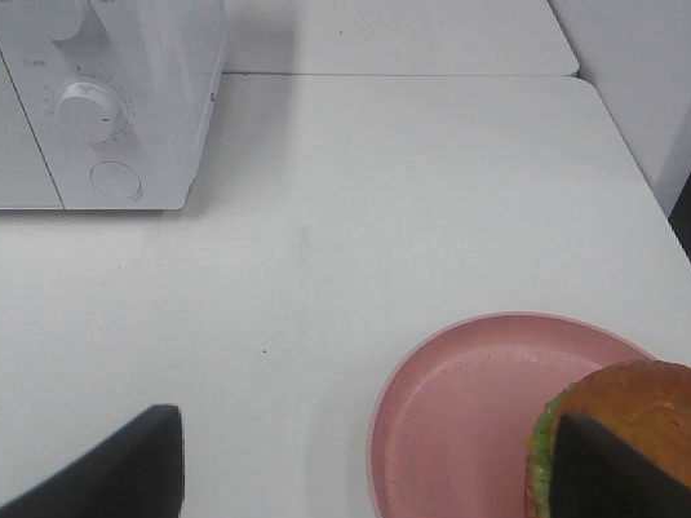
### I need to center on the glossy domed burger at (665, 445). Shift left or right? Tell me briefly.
Right, judging by the image.

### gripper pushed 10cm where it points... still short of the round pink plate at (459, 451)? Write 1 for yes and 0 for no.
1

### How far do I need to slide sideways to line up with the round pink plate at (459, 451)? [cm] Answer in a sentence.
It comes to 5.4cm to the right.

